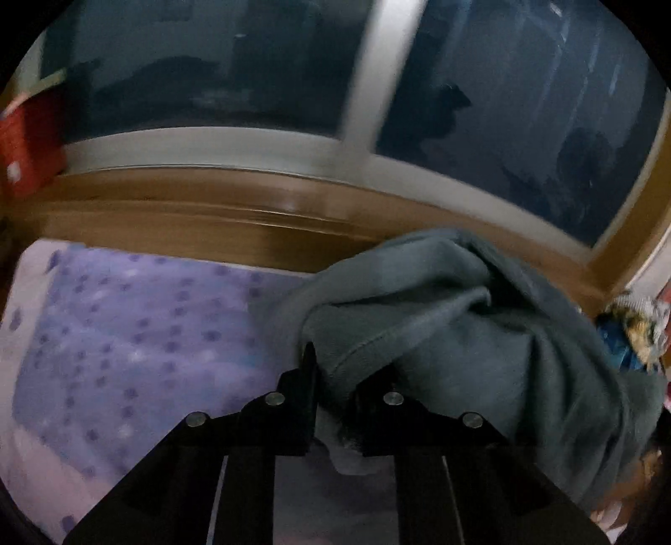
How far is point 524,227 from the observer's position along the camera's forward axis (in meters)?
0.411

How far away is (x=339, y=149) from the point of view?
1.032ft

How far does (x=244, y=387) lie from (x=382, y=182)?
1.026ft

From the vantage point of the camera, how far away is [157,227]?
244mm

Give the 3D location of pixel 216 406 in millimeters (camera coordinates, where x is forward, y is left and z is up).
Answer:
(188, 102, -108)

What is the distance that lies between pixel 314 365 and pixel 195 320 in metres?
0.185

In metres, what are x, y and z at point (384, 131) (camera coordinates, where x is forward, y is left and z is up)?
(0.298, -0.067, 0.200)

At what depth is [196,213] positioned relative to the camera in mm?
240

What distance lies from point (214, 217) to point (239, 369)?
0.157 meters

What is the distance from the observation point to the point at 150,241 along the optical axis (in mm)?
255

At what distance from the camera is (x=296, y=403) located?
0.077 meters

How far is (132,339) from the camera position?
0.196 metres

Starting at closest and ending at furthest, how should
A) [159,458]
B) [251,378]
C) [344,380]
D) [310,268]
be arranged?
1. [159,458]
2. [344,380]
3. [251,378]
4. [310,268]

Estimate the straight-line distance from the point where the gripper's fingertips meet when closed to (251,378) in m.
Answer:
0.122

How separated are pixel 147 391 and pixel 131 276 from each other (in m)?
0.138

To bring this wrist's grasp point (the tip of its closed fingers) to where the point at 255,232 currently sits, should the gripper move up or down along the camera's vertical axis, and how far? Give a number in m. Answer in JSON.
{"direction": "up", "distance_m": 0.087}

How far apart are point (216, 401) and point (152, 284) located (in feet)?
0.491

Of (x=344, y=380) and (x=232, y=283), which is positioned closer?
(x=344, y=380)

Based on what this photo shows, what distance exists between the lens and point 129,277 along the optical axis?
0.232m

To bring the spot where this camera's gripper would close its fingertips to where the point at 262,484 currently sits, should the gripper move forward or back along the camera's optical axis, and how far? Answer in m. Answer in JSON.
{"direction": "back", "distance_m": 0.085}

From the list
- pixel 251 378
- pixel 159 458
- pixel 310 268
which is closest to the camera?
pixel 159 458

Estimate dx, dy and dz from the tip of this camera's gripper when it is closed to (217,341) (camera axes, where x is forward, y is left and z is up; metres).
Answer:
(0.094, 0.111, -0.022)

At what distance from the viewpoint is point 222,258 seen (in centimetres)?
28.8

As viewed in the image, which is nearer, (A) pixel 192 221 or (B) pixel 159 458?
(B) pixel 159 458

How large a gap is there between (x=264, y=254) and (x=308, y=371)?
217mm

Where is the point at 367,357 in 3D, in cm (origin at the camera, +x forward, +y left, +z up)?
(9.6, -1.3, -2.9)

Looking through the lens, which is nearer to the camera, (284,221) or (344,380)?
(344,380)
